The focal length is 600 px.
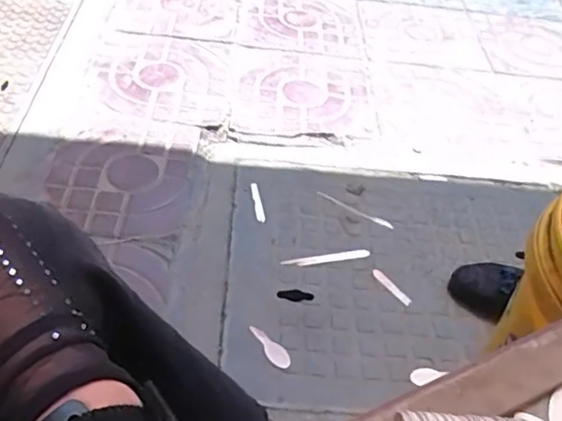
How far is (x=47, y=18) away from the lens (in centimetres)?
142.4

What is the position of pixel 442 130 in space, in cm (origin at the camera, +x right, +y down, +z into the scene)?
(34.9, -17.3, 130.6)

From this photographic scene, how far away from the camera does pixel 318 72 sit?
140.9 centimetres

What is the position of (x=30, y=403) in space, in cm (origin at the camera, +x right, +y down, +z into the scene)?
(-8.9, 6.8, 21.1)

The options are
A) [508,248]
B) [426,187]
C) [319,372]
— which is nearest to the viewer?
[319,372]

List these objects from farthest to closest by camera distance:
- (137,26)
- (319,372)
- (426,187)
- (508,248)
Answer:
(137,26)
(426,187)
(508,248)
(319,372)

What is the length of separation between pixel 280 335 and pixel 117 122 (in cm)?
55.9

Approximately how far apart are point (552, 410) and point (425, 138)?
3.150 feet

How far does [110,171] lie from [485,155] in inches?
30.04

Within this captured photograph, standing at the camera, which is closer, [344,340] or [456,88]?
[344,340]

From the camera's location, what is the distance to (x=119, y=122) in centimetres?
118.5

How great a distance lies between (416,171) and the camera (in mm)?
1233

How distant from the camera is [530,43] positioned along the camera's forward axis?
1614 millimetres

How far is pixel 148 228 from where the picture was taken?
3.225 ft

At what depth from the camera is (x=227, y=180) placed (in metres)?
1.148

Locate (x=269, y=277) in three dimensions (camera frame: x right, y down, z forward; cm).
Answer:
(-2.0, 10.9, 97.9)

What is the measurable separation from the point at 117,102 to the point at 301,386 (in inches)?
28.15

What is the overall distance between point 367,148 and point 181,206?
0.429 m

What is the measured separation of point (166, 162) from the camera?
1.115 meters

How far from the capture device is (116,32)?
4.443 feet

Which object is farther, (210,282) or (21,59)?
(21,59)

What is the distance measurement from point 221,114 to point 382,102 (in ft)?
1.196
